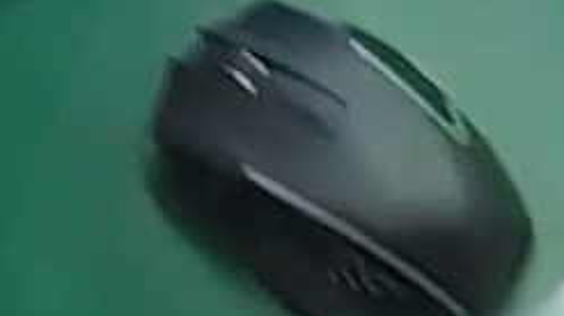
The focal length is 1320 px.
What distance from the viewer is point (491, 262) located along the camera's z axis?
0.383 meters

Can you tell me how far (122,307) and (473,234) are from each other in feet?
0.351

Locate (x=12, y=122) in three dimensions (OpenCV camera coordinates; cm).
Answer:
(-8.4, -1.1, 41.8)

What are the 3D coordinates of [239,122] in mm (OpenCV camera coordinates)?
(-12, -10, 377)

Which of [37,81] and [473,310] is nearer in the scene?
[473,310]

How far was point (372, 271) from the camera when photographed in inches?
14.49

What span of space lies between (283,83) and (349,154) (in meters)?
0.030

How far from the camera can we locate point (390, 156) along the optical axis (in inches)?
14.50

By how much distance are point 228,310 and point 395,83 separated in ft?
0.275

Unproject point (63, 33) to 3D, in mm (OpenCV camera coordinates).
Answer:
(-69, -39, 422)

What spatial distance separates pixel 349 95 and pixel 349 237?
0.136 feet

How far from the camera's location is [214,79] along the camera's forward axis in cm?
39.3

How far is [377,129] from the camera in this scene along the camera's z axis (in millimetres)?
371

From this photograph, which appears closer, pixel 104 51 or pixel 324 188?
pixel 324 188

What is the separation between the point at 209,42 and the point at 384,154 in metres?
0.069

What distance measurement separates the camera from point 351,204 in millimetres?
361

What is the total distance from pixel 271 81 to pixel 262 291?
0.063 m

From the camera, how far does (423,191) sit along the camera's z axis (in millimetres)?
369

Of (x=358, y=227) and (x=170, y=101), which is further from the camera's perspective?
(x=170, y=101)

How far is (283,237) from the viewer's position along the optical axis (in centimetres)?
37.7

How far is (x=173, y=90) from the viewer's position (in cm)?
40.2
